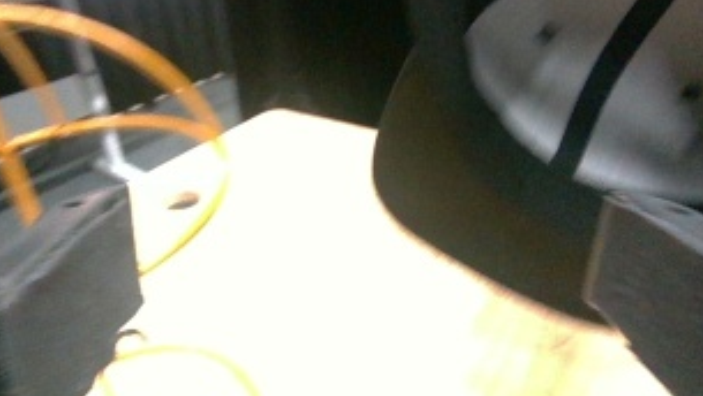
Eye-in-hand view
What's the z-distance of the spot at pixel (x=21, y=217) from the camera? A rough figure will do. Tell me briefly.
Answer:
The depth of the spot at pixel (x=21, y=217) is 1.6 m.
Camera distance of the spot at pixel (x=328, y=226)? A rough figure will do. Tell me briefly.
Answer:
The range from the camera to the spot at pixel (x=328, y=226) is 0.5 m.
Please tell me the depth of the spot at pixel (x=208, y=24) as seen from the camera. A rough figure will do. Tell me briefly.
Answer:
Measured from the camera, the spot at pixel (x=208, y=24) is 2.5 m away.
